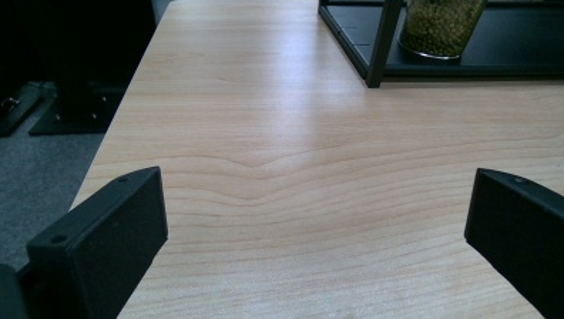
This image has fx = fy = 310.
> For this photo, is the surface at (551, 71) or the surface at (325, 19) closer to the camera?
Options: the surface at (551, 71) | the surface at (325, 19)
the surface at (551, 71)
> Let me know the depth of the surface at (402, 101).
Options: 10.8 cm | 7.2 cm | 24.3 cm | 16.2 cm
24.3 cm
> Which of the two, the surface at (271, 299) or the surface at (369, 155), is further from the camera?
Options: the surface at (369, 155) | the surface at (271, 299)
the surface at (369, 155)
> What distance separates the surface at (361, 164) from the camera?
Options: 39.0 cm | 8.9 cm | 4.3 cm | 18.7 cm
18.7 cm
